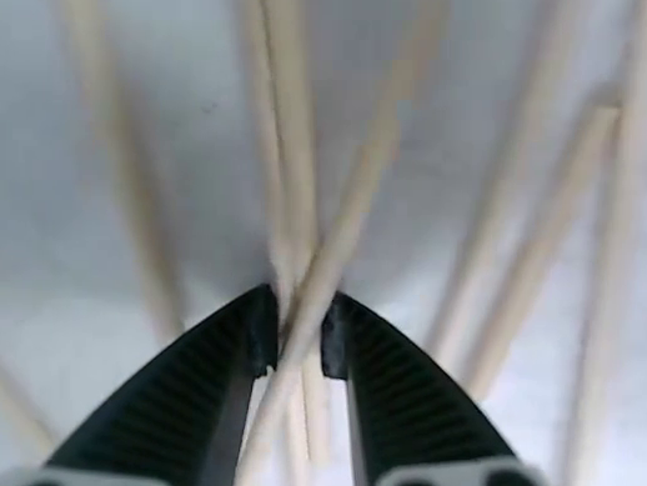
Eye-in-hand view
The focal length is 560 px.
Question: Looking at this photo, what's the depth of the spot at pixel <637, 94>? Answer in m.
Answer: About 0.115m.

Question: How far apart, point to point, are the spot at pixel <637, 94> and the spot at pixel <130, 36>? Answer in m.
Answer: About 0.102m.

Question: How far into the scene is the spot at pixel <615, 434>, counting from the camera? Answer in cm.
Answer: About 15.5cm.

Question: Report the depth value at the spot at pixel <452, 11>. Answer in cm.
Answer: About 10.9cm.

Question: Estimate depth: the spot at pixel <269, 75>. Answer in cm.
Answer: About 11.5cm.

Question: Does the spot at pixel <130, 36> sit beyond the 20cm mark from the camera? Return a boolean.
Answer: False

